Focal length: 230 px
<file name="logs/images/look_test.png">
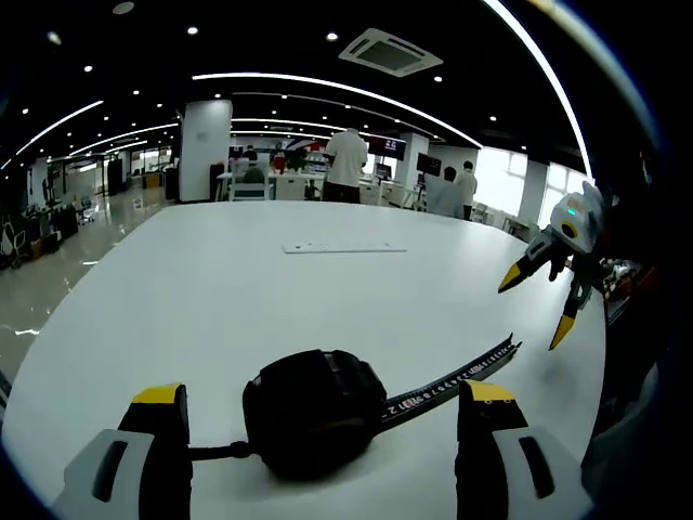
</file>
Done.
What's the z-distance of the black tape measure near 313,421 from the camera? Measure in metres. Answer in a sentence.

From the lens, the black tape measure near 313,421 is about 0.09 metres away.

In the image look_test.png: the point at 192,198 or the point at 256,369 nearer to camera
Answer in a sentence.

Weighing the point at 192,198 against the point at 256,369 for camera distance, the nearer is the point at 256,369.

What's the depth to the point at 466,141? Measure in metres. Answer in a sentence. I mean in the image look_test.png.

Along the camera's viewing axis, the point at 466,141 is 4.74 metres out.

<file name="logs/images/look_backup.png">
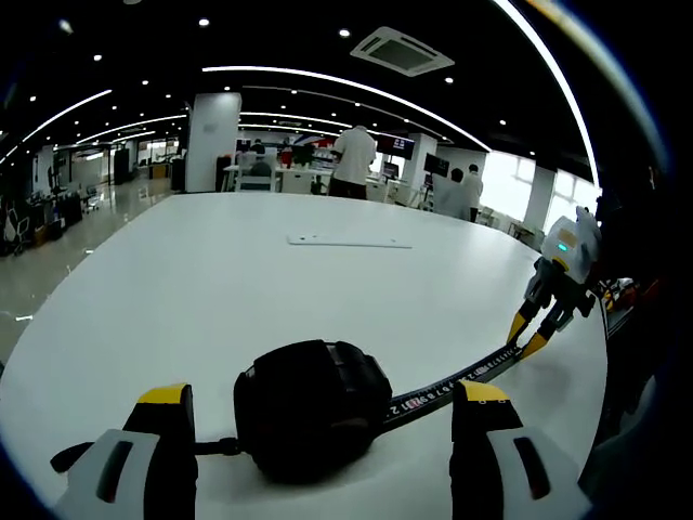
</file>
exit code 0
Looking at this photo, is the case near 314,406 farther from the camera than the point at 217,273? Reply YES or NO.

NO

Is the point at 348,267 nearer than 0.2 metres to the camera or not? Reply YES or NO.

NO

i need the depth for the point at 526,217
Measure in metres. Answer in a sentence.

From the viewpoint of this photo, the point at 526,217 is 3.73 metres away.

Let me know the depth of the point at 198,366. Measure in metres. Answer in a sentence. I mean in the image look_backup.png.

Measured from the camera, the point at 198,366 is 0.16 metres away.

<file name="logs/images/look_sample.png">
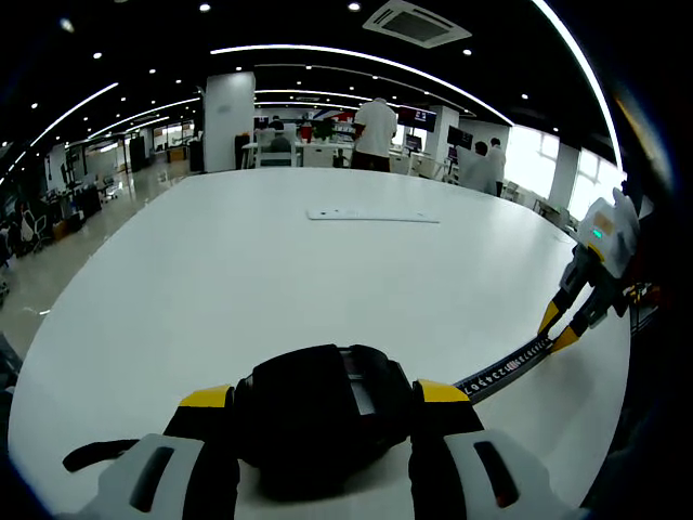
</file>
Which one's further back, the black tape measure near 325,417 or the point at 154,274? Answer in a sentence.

Of the two, the black tape measure near 325,417 and the point at 154,274, the farther is the point at 154,274.

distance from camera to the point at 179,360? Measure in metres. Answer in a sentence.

The estimated depth of the point at 179,360 from the camera is 0.15 metres.

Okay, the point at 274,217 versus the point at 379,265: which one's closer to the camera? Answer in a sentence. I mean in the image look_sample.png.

Between the point at 274,217 and the point at 379,265, the lens is nearest to the point at 379,265.

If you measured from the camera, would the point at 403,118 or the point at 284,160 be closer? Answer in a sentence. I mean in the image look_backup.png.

Comparing how far the point at 403,118 and the point at 284,160 are from the camera, the nearer is the point at 284,160.

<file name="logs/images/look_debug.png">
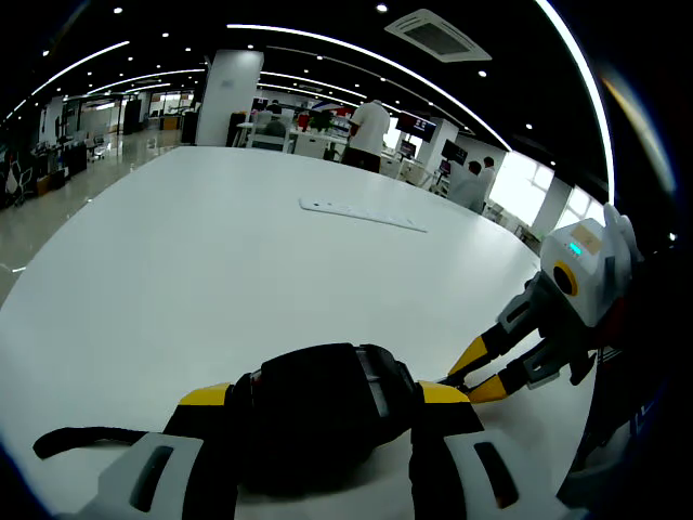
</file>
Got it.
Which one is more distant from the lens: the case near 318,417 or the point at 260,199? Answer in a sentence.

As for the case near 318,417 and the point at 260,199, the farther away is the point at 260,199.

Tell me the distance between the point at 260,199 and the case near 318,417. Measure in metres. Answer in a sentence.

The Euclidean distance from the point at 260,199 to the case near 318,417 measures 0.37 metres.

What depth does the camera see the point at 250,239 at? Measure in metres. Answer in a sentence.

The estimated depth of the point at 250,239 from the camera is 0.26 metres.

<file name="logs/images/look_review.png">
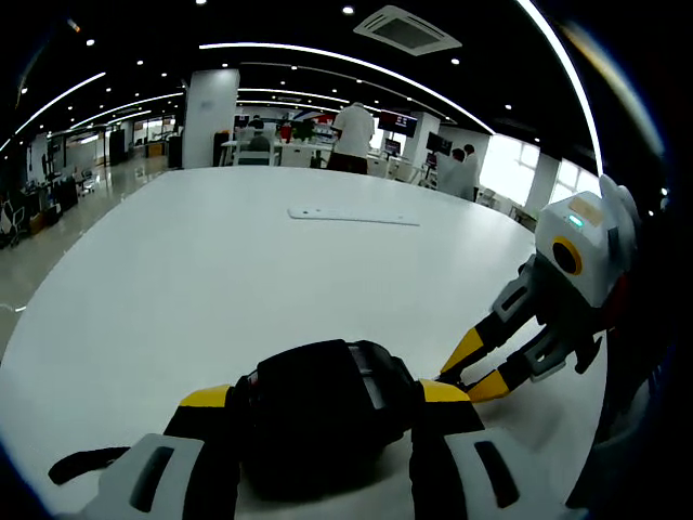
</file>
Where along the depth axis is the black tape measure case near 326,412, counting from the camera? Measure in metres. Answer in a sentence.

The picture puts the black tape measure case near 326,412 at a depth of 0.07 metres.

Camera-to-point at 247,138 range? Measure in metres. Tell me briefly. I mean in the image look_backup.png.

The depth of the point at 247,138 is 5.02 metres.

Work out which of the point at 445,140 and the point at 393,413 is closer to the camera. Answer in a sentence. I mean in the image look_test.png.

From the camera's viewpoint, the closer of the point at 445,140 and the point at 393,413 is the point at 393,413.

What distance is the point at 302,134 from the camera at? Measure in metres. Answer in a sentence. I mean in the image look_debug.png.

The range from the camera to the point at 302,134 is 2.61 metres.

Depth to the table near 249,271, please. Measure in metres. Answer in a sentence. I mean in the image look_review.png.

The table near 249,271 lies at roughly 0.24 metres from the camera.

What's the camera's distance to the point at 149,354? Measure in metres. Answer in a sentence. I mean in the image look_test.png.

The point at 149,354 lies at roughly 0.17 metres from the camera.

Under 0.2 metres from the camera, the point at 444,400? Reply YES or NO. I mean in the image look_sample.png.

YES

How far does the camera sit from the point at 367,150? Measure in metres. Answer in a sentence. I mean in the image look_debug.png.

The range from the camera to the point at 367,150 is 2.34 metres.

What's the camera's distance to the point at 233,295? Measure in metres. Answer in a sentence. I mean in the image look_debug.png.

The estimated depth of the point at 233,295 from the camera is 0.19 metres.

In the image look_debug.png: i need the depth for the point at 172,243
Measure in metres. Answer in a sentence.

The distance between the lens and the point at 172,243 is 0.22 metres.

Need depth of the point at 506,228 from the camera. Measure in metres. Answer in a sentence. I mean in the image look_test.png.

The point at 506,228 lies at roughly 3.99 metres from the camera.

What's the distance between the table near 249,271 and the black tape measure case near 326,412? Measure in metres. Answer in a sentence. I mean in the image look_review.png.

The straight-line distance between the table near 249,271 and the black tape measure case near 326,412 is 0.21 metres.

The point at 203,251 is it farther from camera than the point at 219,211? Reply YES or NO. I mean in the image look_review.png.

NO

